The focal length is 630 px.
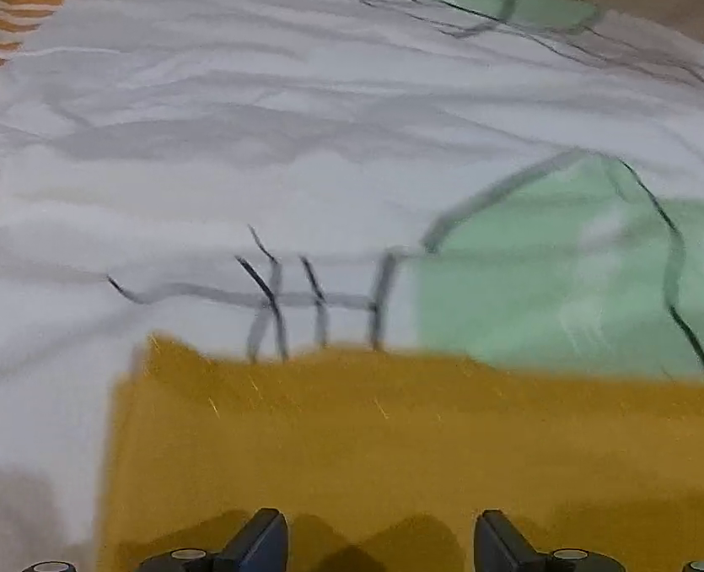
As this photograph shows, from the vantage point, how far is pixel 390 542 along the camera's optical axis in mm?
160

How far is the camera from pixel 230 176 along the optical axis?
0.268m

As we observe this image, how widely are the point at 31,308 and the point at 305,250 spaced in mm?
106

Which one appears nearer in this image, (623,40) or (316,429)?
(316,429)

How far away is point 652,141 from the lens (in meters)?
0.343

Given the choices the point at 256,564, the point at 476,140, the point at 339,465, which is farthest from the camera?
the point at 476,140

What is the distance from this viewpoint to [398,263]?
23.8cm

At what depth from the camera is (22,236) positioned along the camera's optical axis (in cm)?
23.8

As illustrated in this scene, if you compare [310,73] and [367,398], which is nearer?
[367,398]

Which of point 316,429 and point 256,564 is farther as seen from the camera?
point 316,429

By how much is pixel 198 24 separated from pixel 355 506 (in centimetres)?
39.0

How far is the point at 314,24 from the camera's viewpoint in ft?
1.465

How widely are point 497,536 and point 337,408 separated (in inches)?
3.35

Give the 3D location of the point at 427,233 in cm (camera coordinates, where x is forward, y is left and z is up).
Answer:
(26.0, -3.1, 2.2)

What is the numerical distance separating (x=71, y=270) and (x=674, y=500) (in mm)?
233

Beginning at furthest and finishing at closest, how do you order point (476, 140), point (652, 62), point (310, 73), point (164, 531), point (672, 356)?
point (652, 62), point (310, 73), point (476, 140), point (672, 356), point (164, 531)

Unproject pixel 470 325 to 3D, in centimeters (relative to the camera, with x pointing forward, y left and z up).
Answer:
(22.7, -4.3, -1.4)

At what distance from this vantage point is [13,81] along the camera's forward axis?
35.6 centimetres

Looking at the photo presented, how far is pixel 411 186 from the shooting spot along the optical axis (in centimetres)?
28.0

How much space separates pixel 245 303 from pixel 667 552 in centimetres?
16.3

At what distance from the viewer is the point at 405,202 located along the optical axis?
271 millimetres

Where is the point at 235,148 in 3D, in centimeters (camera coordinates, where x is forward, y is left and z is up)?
(28.5, 5.4, 6.4)

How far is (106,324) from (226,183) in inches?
3.41
